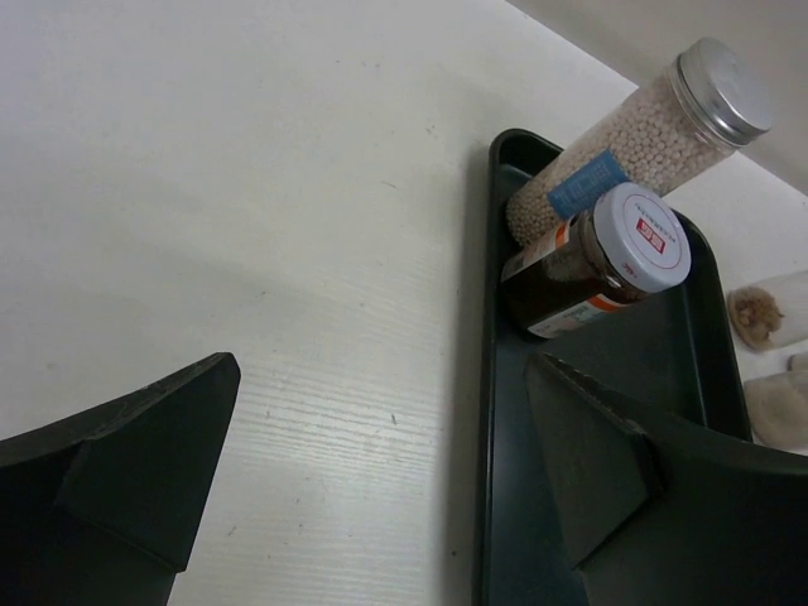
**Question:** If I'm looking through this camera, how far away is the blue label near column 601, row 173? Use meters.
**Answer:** About 0.282 meters.

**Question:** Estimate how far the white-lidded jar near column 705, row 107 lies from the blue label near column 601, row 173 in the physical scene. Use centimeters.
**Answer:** About 6.0 centimeters.

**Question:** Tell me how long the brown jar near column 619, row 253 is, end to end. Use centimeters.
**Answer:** About 10.7 centimeters.

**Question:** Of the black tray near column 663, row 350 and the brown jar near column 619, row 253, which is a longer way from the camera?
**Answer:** The black tray.

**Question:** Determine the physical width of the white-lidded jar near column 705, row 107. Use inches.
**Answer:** About 2.2 inches.

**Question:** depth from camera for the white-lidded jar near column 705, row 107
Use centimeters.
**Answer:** About 23.4 centimeters.

